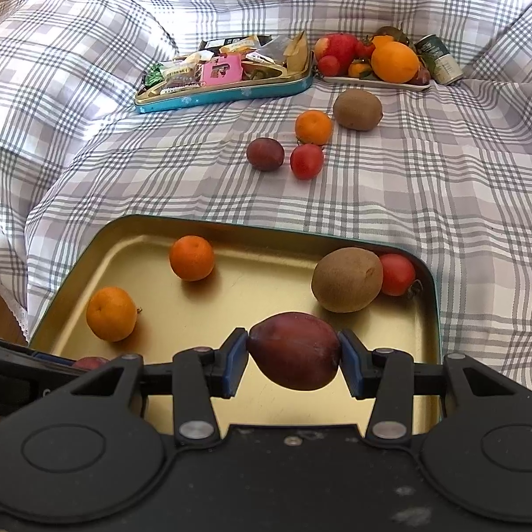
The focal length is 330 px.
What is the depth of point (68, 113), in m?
0.42
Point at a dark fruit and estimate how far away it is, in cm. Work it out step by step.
Pixel: (295, 349)
Opposite edges: (284, 387), (302, 312)
Span in pixels = sqrt((302 - 284)**2 + (387 - 312)**2) = 77 px
True span ~ 3.1 cm
Distance = focal length * true span / span in pixels = 330 * 3.1 / 77 = 13.3 cm
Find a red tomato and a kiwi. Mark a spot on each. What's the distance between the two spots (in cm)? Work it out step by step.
Red tomato: pixel (397, 269), depth ~ 25.0 cm
Kiwi: pixel (346, 281), depth ~ 23.1 cm
Offset in the image plane ~ 4.5 cm
Depth offset = 25.0 - 23.1 = 1.9 cm
Straight-line distance = sqrt(offset in the image plane**2 + depth offset**2) = sqrt(4.5**2 + 1.9**2) = 4.9 cm
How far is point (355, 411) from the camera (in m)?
0.21
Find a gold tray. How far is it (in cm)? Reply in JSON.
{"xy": [260, 277], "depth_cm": 28.0}
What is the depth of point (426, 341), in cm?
22.8
